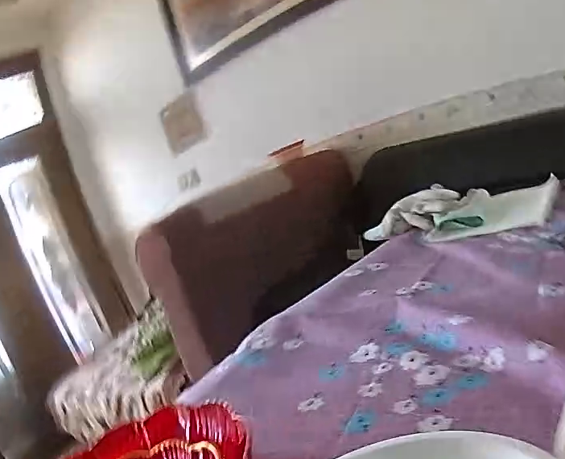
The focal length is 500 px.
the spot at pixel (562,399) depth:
22 cm
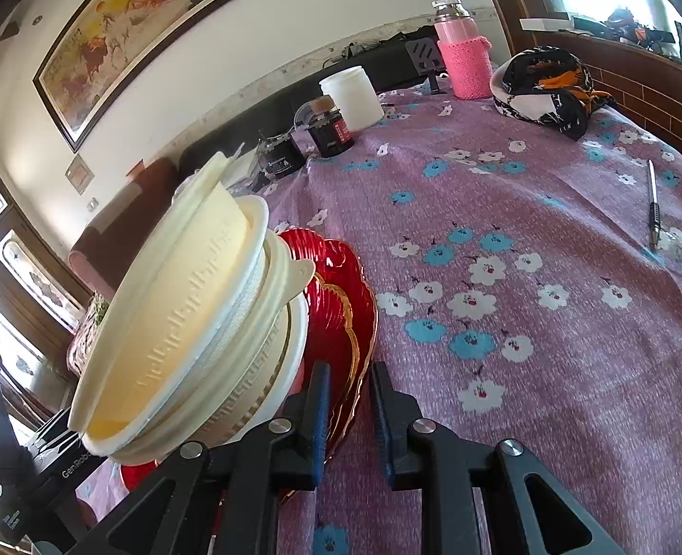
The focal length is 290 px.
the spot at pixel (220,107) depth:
148 cm
